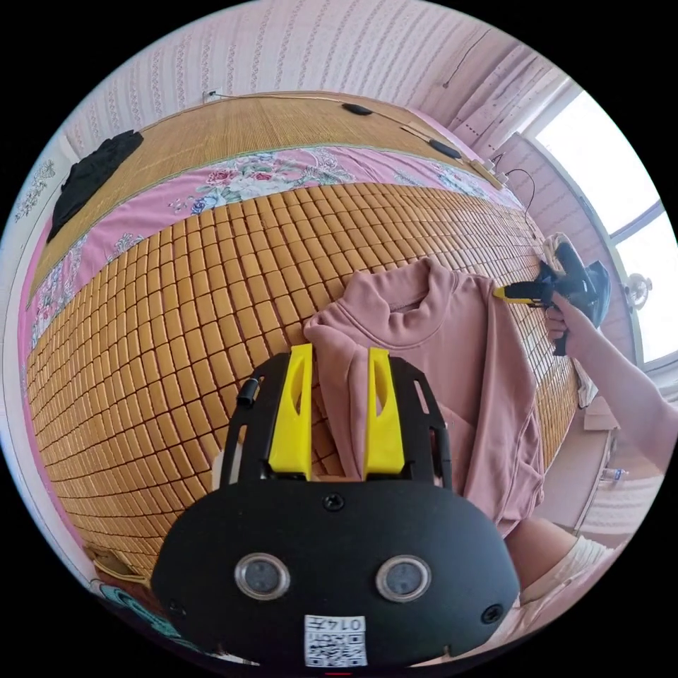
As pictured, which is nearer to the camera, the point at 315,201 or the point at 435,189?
the point at 315,201

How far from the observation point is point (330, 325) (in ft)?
0.719

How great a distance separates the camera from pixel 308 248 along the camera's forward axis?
0.257 metres

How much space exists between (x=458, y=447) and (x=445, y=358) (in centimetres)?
14.1

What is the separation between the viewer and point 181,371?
18.2cm

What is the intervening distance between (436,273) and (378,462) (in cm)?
28.6

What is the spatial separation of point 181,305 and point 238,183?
0.245m

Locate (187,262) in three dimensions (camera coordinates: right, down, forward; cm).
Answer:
(-21.2, -11.4, 20.8)

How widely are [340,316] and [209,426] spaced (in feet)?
0.636

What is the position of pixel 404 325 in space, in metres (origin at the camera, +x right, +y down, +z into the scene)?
(0.081, -0.026, 0.254)

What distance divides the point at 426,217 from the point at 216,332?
42.5 centimetres

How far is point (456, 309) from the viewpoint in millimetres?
292

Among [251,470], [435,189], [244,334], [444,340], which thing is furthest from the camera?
[435,189]

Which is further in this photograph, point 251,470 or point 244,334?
point 244,334

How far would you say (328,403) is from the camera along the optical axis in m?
0.200

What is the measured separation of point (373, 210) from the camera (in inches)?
12.01

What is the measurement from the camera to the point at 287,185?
10.87 inches

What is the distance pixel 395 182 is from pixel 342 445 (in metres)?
0.506

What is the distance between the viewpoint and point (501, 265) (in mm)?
385

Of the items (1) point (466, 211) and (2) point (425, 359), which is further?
(1) point (466, 211)

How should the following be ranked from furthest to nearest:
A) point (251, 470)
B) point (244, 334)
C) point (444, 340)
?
point (444, 340)
point (244, 334)
point (251, 470)

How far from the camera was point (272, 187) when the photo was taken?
0.878 feet

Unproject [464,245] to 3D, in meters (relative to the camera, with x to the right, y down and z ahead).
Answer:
(0.265, -0.218, 0.352)
